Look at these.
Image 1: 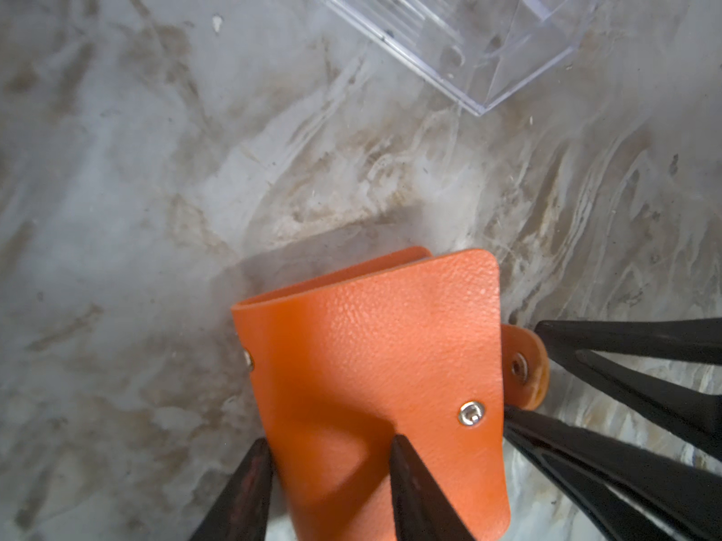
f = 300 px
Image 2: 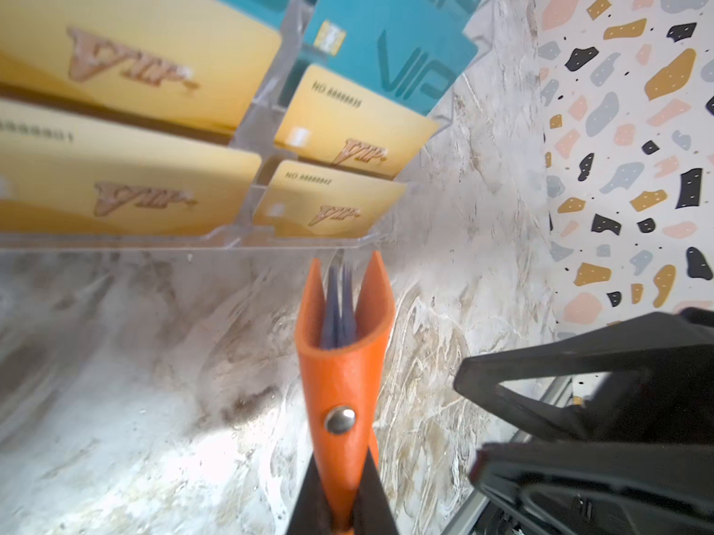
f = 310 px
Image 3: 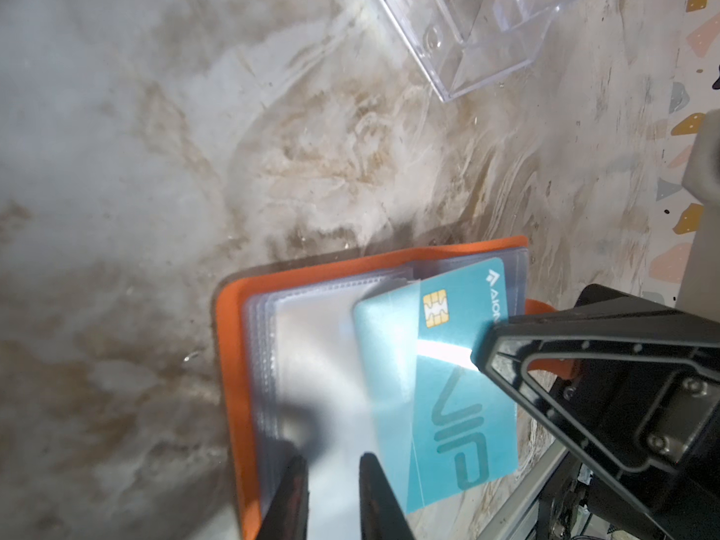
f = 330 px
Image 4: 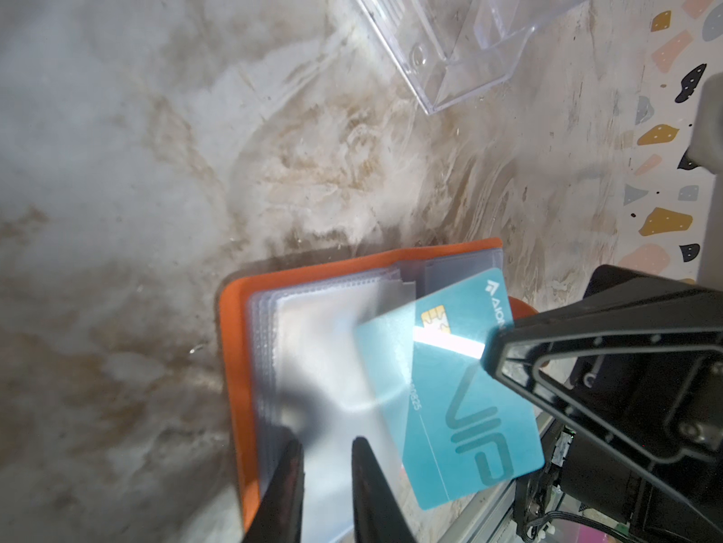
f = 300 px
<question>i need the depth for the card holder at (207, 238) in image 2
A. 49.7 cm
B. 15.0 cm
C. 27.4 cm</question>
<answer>B</answer>
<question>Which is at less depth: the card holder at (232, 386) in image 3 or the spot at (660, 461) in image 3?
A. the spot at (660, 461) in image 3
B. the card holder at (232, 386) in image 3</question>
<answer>B</answer>
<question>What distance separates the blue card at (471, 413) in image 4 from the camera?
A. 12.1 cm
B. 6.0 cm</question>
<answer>A</answer>
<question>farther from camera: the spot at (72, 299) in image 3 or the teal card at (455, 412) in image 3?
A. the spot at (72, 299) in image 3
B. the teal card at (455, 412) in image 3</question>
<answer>B</answer>
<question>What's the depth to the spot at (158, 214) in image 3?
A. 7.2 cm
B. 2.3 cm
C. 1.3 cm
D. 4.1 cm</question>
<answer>A</answer>
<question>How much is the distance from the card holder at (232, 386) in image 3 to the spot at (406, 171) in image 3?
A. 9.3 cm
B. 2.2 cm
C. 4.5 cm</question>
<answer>A</answer>
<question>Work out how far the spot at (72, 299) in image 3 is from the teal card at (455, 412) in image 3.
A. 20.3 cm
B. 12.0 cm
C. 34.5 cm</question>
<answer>B</answer>
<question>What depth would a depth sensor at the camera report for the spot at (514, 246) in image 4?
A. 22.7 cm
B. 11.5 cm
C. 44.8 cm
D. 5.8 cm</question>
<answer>A</answer>
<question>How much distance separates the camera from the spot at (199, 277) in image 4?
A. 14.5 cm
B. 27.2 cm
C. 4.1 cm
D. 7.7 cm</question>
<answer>D</answer>
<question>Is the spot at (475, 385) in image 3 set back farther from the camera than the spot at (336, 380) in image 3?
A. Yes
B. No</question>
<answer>A</answer>
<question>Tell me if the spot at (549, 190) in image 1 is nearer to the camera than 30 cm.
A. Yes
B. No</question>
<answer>A</answer>
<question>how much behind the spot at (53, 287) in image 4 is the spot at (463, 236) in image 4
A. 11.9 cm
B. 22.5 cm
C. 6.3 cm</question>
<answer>A</answer>
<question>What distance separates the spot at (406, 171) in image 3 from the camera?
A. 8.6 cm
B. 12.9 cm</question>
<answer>B</answer>
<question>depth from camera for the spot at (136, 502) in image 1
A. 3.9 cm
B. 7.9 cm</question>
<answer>B</answer>
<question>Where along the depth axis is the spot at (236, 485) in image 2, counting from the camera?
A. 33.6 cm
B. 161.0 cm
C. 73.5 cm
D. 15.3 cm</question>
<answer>D</answer>
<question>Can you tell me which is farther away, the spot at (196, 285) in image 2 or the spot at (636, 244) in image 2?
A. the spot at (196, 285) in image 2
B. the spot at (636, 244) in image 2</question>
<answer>B</answer>
